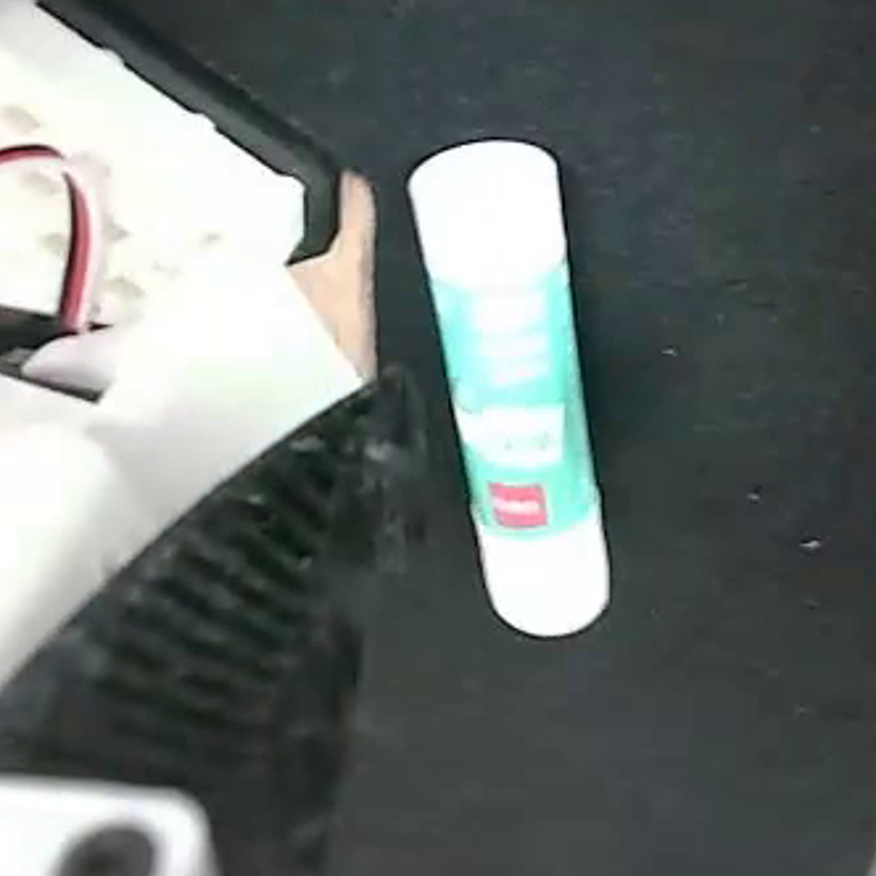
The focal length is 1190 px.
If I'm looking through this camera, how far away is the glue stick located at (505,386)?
Approx. 176 millimeters.
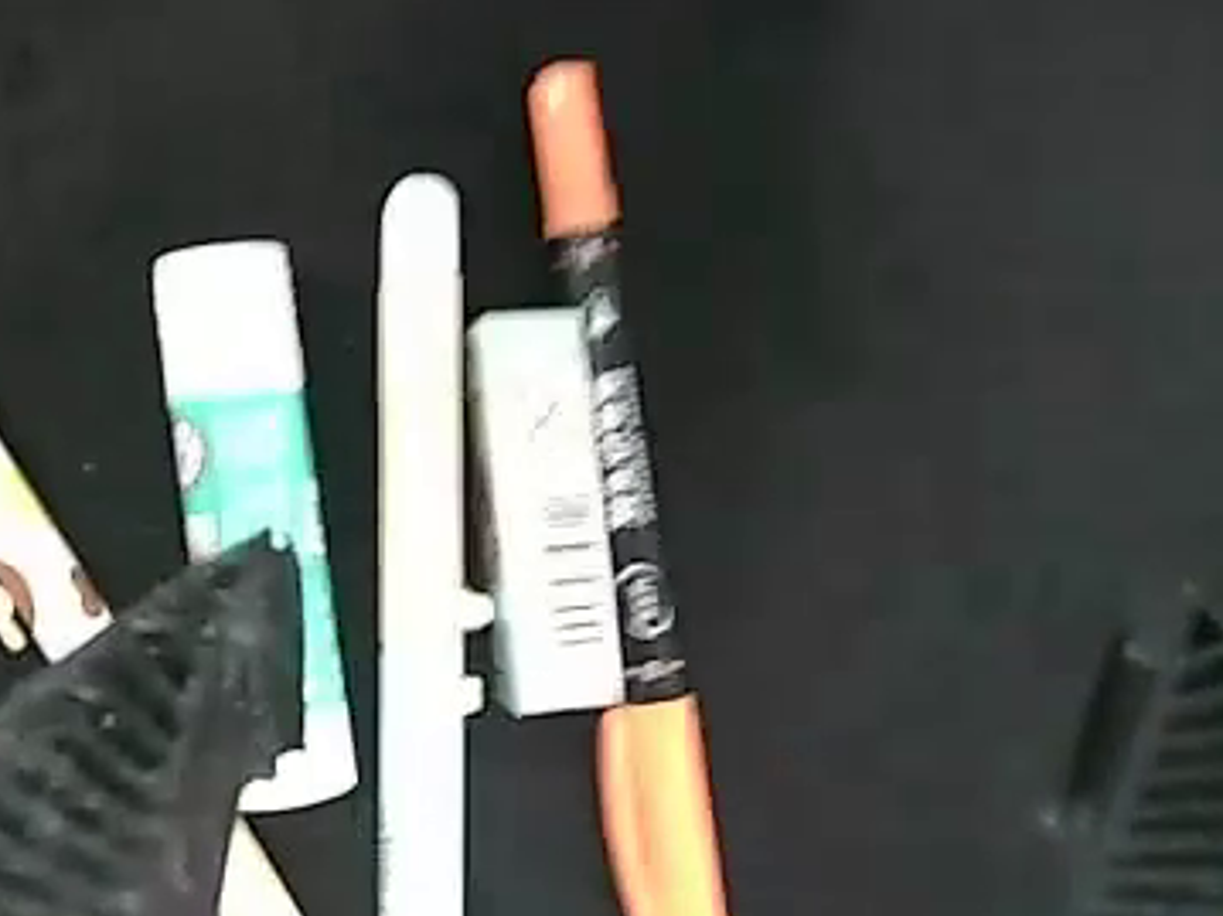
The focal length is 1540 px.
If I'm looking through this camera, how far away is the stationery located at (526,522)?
Approx. 235 millimeters.
